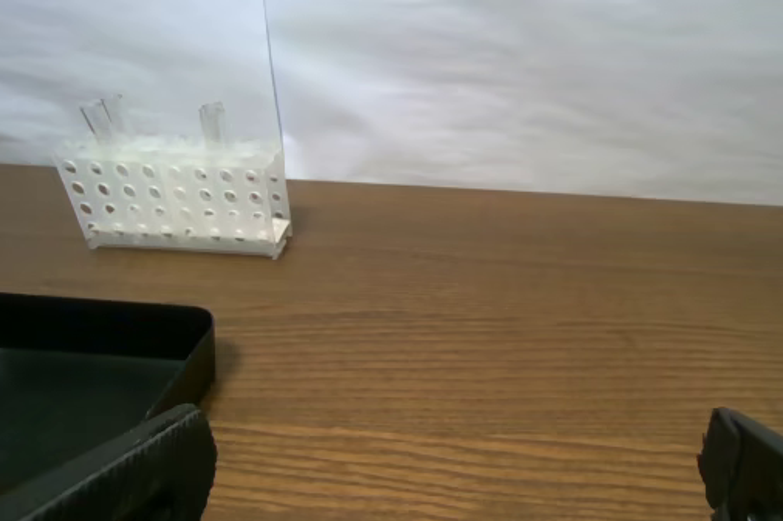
Input: Pushing the tray @ x=56, y=393 from its left side in the image, would it travel toward the edge or the middle of the photo?
Output: The middle
Input: Where, right or left, would the tray @ x=56, y=393 be in a left-right mirrored copy of the picture?
Output: Right
